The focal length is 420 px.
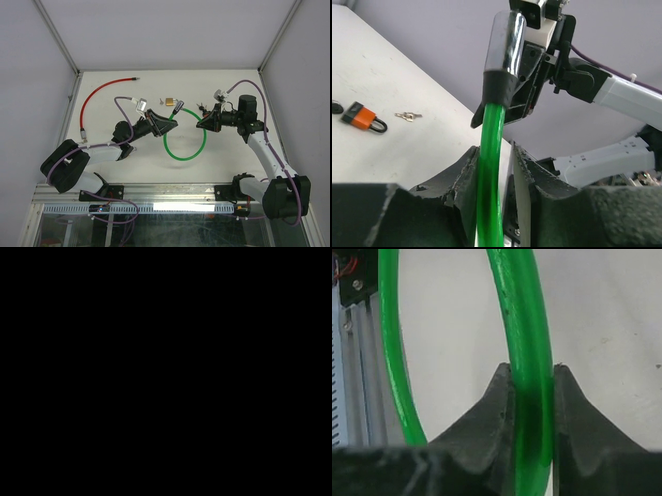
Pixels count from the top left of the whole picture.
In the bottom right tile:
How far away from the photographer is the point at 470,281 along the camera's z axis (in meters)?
0.46

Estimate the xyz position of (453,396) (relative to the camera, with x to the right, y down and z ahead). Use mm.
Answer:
(-41, 22, 421)

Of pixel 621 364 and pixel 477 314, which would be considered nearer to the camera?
pixel 621 364

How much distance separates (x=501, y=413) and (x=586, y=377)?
26.8 cm

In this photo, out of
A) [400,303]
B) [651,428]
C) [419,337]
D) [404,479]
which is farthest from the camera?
[400,303]

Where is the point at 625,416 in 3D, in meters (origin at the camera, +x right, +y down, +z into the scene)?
(0.103, 0.035, 0.329)

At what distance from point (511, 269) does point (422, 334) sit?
369 mm

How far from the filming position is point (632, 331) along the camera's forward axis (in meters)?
0.35

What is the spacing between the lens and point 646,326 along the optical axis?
0.34 meters

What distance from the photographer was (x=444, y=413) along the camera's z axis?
41.9cm

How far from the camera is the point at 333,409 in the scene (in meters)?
0.50

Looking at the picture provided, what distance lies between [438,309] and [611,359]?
0.21 metres

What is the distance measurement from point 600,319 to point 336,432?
31.5cm

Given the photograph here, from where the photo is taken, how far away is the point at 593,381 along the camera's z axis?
0.35 m

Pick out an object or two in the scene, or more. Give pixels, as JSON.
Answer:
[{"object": "cable", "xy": [518, 310]}]

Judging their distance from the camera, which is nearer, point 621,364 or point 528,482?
point 528,482

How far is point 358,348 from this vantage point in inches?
20.47

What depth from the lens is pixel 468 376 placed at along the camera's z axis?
420 mm
